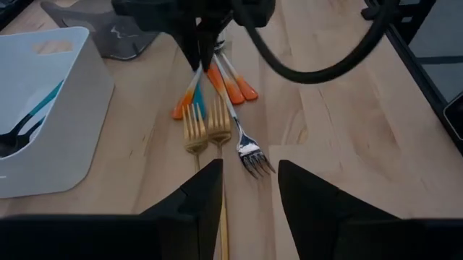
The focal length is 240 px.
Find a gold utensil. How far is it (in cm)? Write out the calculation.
Location: (195, 134)
Edge pixels: (183, 138), (207, 137)
Size in the image = sqrt((207 - 183)^2 + (138 - 137)^2) = 24 px
Real size ≈ 2.9 cm
Depth = focal length * real size / size in the image = 240 * 2.9 / 24 = 29.0 cm
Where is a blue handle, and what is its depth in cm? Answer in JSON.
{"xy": [39, 107], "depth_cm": 27.8}
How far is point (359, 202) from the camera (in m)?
0.067
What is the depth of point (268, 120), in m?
0.285
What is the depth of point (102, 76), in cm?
30.8
